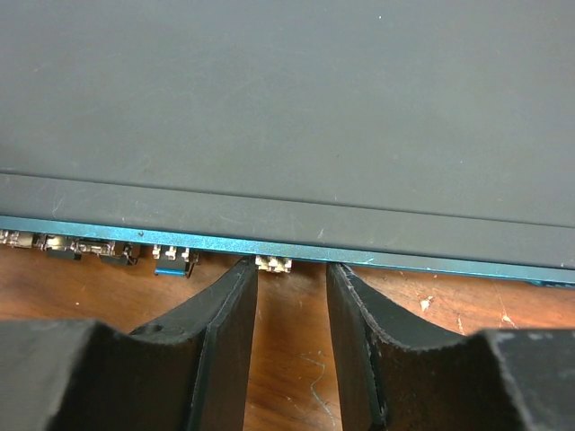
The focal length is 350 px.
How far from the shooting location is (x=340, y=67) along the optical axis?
144mm

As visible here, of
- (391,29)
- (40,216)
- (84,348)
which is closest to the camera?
(84,348)

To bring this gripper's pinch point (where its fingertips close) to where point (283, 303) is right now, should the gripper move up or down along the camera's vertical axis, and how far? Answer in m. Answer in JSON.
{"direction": "down", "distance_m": 0.020}

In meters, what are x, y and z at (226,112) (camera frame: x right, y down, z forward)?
(-0.027, -0.043, 0.138)

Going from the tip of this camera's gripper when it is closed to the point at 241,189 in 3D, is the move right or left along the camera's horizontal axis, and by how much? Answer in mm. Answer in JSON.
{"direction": "left", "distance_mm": 19}

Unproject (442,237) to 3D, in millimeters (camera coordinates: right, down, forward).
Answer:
(54, 6, 129)

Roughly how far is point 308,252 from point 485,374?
0.097 meters

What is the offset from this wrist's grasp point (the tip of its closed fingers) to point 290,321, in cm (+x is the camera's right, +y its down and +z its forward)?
(0.0, 2.8, 1.4)

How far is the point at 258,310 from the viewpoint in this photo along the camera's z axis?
0.537ft

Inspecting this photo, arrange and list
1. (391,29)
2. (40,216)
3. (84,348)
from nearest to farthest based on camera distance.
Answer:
1. (84,348)
2. (40,216)
3. (391,29)

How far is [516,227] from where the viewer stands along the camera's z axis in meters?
0.130

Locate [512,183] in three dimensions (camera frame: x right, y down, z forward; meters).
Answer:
(0.084, -0.015, 0.135)

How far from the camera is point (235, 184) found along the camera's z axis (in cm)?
13.3

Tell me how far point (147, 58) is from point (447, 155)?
0.412 feet

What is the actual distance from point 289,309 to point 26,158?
12.2 cm

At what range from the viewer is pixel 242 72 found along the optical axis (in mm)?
142

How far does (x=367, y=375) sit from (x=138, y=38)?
151 millimetres

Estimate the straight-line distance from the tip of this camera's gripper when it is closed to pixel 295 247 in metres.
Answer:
0.023

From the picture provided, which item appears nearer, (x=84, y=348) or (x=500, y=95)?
(x=84, y=348)

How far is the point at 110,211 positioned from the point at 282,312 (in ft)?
0.277

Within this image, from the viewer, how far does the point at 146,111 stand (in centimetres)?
13.7

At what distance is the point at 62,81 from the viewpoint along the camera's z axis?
0.138 metres

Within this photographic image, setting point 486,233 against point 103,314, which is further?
point 103,314

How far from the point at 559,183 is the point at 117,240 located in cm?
16.9

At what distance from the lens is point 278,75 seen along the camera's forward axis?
5.60 inches

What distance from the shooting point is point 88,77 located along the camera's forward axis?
0.455 ft

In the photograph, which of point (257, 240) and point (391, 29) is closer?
point (257, 240)
